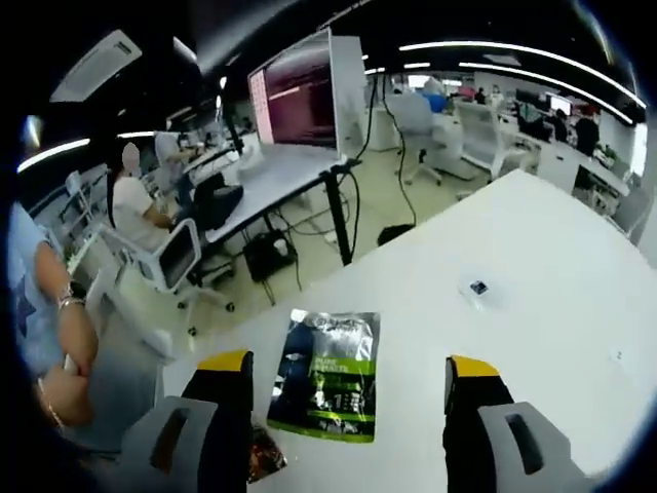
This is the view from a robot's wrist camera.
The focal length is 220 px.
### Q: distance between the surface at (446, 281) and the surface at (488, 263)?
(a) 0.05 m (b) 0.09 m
b

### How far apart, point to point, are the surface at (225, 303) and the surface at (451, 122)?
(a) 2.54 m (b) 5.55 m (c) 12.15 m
a

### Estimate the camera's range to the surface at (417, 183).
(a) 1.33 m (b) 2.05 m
b

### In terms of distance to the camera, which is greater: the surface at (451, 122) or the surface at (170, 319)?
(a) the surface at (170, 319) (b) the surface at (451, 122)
b

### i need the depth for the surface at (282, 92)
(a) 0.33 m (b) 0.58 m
a

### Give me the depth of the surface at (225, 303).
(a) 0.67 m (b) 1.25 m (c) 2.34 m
b

